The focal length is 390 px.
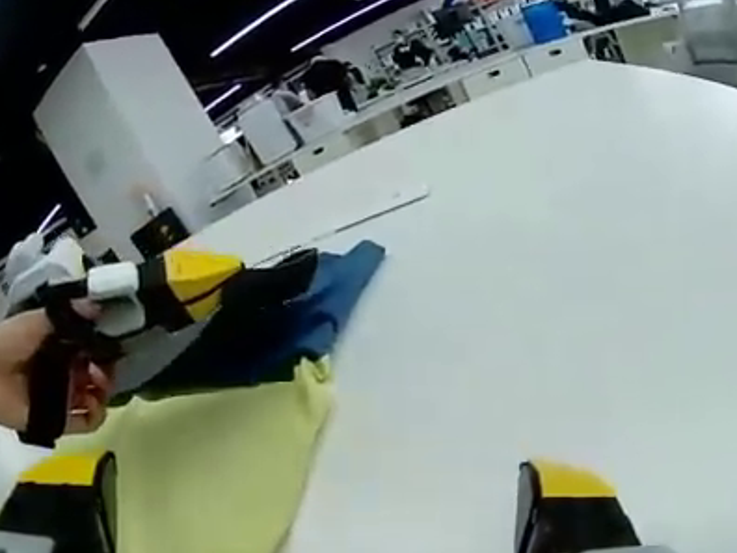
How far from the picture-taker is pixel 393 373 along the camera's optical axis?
0.651 ft

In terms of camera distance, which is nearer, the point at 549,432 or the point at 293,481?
the point at 549,432

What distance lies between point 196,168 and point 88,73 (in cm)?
123.9

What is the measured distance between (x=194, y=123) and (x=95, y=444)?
131.09 inches

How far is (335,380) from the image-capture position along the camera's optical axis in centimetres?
21.5

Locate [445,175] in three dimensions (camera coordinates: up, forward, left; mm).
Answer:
(117, 449, -93)

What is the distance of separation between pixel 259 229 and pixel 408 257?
1.543ft

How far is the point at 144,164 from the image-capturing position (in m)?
2.486

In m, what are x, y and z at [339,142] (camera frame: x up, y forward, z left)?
(0.817, 2.303, 0.160)

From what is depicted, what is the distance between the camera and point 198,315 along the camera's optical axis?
0.220 m

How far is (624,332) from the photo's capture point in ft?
0.470

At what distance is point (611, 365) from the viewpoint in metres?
0.134

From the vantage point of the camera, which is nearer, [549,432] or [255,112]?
[549,432]

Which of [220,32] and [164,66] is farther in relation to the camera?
[220,32]

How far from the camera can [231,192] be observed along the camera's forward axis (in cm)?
260.3

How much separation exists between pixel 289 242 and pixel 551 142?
1.160 ft

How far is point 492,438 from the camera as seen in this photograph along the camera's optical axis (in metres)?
0.136
